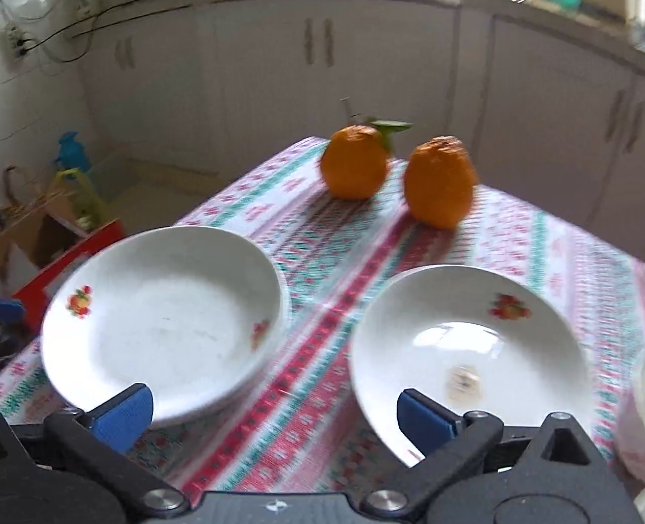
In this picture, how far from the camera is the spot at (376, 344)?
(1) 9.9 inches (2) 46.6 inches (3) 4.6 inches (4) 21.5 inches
(1)
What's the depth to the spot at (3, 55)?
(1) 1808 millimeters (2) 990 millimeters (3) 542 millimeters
(2)
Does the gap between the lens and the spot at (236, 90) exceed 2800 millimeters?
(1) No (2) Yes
(1)
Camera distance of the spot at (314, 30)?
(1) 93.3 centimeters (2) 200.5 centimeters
(1)
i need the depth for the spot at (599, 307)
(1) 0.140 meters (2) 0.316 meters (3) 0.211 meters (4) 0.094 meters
(2)
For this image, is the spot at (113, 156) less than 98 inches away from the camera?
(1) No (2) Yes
(2)
